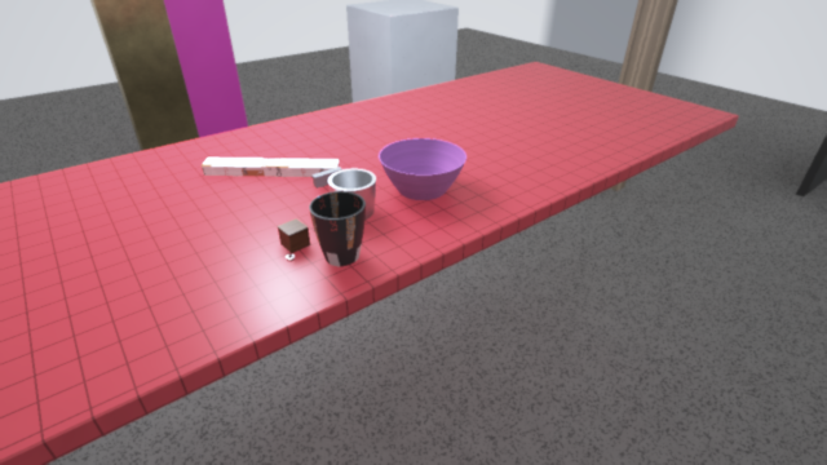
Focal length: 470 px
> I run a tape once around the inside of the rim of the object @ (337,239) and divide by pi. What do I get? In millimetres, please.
66
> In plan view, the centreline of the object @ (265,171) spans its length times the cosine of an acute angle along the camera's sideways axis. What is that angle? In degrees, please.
1
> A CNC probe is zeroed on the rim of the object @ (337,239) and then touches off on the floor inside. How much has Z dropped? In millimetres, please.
75
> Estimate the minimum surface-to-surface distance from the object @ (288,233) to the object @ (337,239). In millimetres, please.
24
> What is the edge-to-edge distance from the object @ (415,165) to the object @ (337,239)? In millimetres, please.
118
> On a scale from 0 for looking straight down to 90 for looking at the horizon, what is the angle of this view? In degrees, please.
56
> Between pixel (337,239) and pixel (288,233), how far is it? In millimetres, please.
87
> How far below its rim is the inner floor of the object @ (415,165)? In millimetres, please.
58
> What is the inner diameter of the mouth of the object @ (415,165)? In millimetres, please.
140
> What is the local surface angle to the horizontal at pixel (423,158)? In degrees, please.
62
